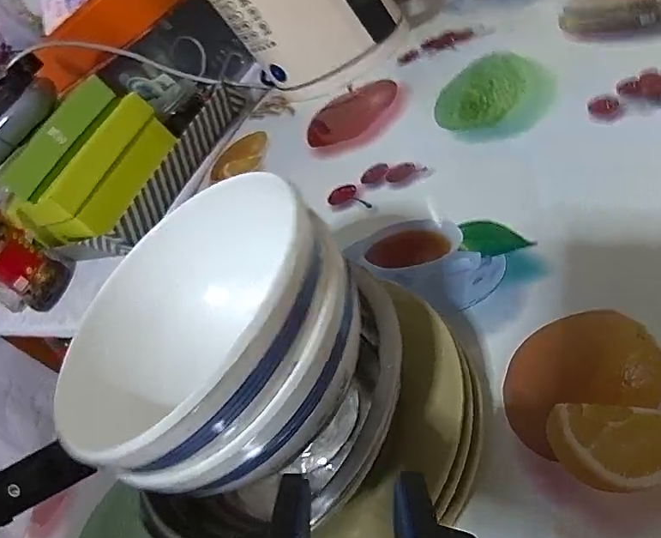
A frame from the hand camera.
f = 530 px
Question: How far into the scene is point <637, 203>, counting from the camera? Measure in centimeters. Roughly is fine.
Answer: ~22 centimetres

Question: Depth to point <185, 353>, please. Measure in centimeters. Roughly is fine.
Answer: ~19 centimetres

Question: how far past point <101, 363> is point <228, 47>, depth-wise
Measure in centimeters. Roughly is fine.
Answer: ~47 centimetres

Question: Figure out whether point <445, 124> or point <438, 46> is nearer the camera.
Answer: point <445, 124>

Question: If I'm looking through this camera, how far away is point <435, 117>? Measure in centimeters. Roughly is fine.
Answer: ~35 centimetres

